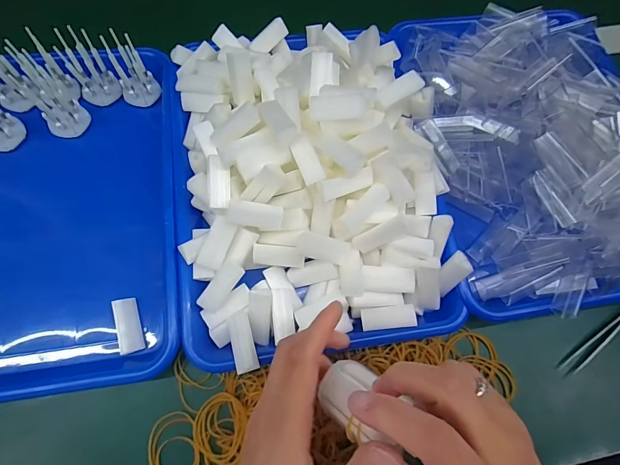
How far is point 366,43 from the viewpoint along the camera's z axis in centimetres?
31.9

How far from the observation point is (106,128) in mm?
401

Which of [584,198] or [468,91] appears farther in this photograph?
[468,91]

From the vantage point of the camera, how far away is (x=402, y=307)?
0.312 meters

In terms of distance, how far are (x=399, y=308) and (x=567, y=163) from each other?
19.2 cm

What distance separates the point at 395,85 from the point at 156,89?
251 mm

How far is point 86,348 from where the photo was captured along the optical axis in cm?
31.2

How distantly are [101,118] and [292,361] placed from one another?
35.2 centimetres

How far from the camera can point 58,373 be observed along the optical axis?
0.300m

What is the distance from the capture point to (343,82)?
1.095ft

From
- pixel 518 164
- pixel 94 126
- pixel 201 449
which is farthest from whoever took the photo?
pixel 94 126

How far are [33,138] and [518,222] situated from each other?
1.629 ft

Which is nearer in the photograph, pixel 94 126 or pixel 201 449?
pixel 201 449

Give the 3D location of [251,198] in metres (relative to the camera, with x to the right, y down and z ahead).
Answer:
(-0.050, -0.030, 0.308)

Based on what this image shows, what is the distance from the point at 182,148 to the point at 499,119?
30.5cm

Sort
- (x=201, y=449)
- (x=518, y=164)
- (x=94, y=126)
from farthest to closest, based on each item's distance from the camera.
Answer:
(x=94, y=126) → (x=518, y=164) → (x=201, y=449)

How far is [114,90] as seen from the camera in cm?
38.3

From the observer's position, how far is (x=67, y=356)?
31.0 cm

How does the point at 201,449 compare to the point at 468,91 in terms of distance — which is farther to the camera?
the point at 468,91

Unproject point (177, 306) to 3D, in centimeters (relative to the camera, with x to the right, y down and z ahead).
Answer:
(-11.2, 6.2, 30.5)

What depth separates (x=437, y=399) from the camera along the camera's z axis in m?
0.181

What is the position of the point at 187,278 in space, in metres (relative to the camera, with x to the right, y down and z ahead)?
(-0.106, 0.039, 0.311)

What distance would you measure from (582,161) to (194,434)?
1.338ft
